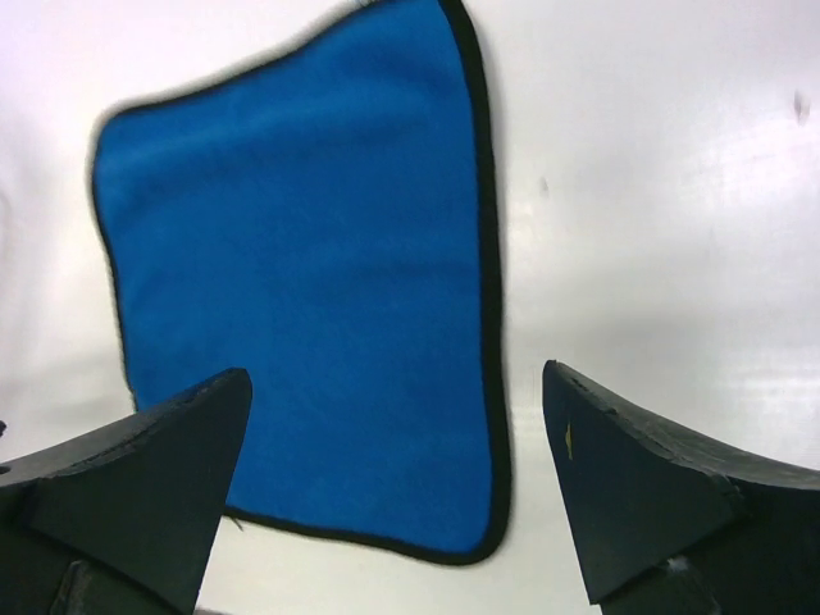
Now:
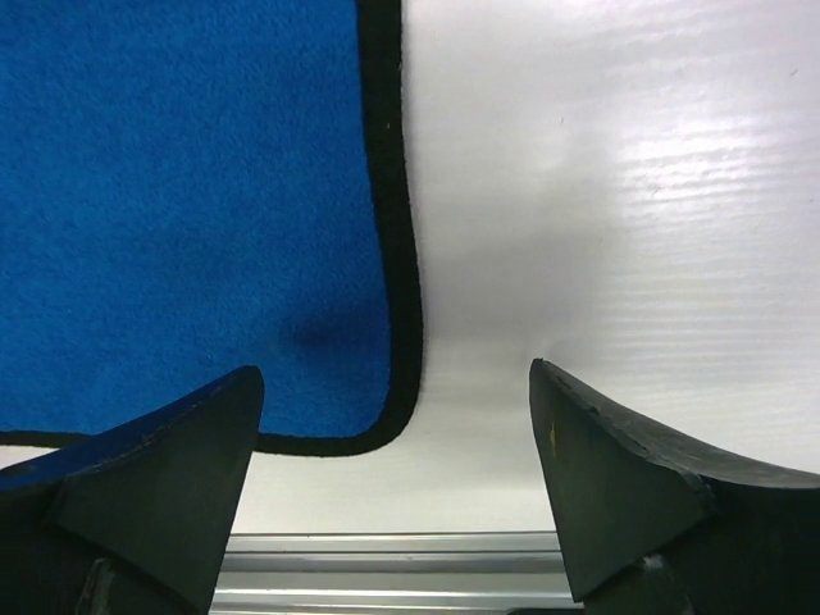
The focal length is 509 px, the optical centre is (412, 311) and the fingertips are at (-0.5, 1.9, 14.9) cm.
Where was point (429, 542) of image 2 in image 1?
out of view
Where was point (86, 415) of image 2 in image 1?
[300, 508]
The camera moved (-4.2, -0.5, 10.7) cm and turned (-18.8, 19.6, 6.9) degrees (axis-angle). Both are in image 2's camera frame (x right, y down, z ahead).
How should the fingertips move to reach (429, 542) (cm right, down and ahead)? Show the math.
Match in image 1: out of view, so can't triangulate
Depth by eye ≈ 20.8 cm
Right of the camera = (x − centre x) × depth / focal length = (429 − 412) × 20.8 / 509 = 0.7 cm
Down from the camera = (y − centre y) × depth / focal length = (542 − 311) × 20.8 / 509 = 9.4 cm
From the fingertips = (right, down, depth) − fingertips = (0.7, 9.4, 20.8) − (-0.5, 1.9, 14.9) = (1.2, 7.5, 5.9) cm
Would the fingertips close on that exact spot? no
